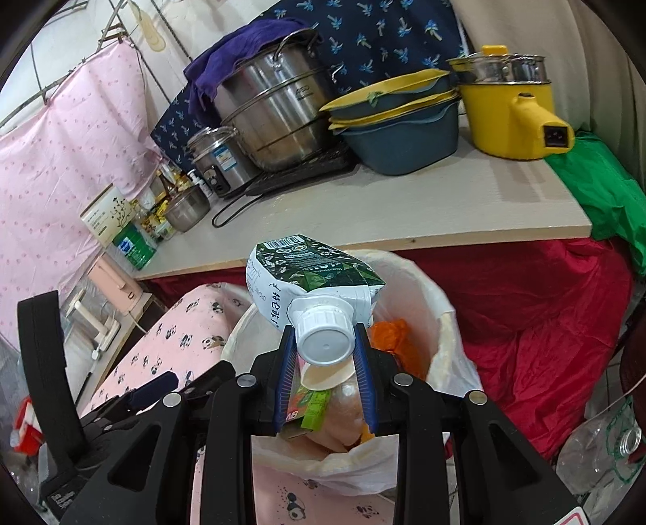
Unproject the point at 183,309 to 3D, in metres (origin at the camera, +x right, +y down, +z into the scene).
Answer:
(-0.276, 0.075, 0.431)

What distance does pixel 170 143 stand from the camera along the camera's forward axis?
97.9cm

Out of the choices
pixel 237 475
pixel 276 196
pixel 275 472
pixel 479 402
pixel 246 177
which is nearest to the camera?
pixel 237 475

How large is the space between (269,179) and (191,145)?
0.381 metres

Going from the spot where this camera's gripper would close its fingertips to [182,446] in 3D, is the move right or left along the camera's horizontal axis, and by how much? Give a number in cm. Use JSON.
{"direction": "left", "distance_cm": 4.3}

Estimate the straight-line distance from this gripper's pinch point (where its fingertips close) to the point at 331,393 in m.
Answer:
0.173

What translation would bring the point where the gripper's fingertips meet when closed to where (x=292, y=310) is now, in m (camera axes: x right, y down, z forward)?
(-0.017, -0.017, -0.005)

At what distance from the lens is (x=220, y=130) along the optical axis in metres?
0.450

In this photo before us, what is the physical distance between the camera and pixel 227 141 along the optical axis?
2.101 feet

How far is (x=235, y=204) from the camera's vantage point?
0.682 metres

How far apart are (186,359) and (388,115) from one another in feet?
1.474

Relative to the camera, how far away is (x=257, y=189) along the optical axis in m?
0.552

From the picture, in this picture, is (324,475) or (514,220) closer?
(324,475)

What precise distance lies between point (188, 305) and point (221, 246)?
0.461 ft

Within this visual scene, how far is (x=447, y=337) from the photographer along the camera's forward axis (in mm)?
168

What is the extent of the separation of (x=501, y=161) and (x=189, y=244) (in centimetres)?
76.0

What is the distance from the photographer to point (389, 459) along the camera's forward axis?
0.432 ft

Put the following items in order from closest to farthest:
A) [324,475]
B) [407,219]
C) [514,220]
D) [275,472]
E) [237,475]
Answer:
[237,475]
[324,475]
[275,472]
[514,220]
[407,219]

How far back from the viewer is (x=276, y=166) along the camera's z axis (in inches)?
20.67

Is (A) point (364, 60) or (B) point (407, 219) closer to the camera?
(B) point (407, 219)

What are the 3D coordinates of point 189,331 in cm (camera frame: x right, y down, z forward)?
(-22.3, 9.9, 36.4)

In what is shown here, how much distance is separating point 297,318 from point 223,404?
6.0 centimetres

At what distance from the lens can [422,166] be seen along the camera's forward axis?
0.350m

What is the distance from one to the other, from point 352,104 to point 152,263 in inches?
34.00

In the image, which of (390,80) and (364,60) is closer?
(390,80)

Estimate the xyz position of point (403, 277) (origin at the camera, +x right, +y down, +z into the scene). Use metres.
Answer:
(0.081, 0.006, 0.250)

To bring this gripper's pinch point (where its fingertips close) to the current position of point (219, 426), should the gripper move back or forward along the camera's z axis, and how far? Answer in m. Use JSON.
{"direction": "back", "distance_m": 0.075}
